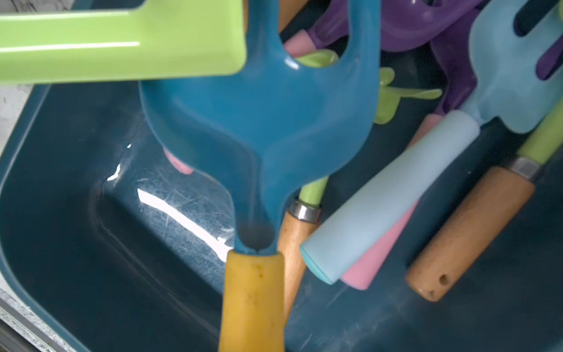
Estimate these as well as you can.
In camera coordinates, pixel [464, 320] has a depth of 0.175 m.
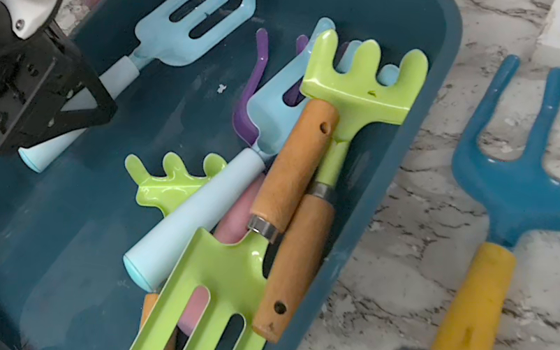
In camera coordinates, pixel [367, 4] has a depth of 0.328 m.
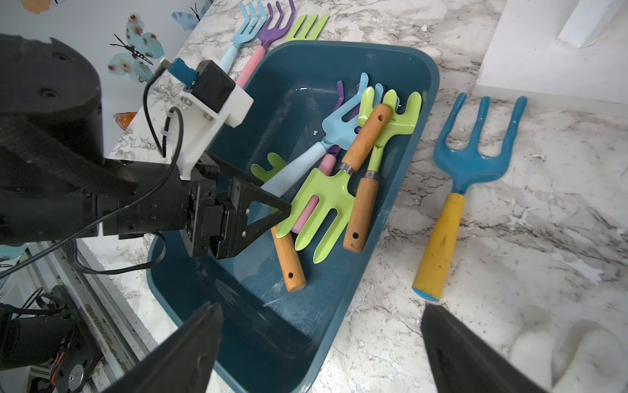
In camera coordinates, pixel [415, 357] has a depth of 0.206 m.
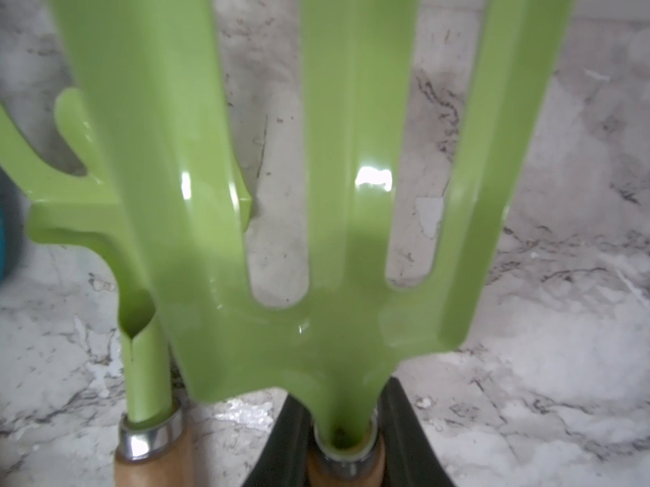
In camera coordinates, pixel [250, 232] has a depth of 0.104 m.
